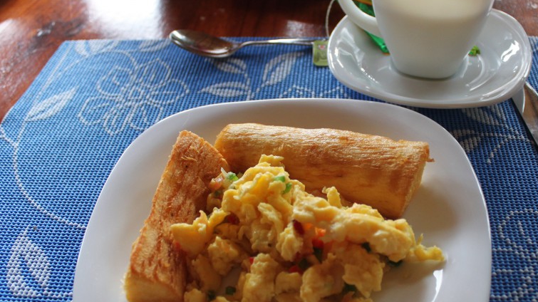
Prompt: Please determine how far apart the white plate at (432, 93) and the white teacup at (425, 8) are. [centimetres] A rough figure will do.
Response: 6 centimetres

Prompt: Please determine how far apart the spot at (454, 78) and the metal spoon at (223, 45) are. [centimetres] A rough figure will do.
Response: 20 centimetres

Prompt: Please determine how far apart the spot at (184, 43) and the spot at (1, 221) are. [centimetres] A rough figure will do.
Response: 21 centimetres

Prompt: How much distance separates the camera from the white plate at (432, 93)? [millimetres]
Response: 472 millimetres

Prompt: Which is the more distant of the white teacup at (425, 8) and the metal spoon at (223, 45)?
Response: the metal spoon

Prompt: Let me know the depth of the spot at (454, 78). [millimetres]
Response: 486 millimetres

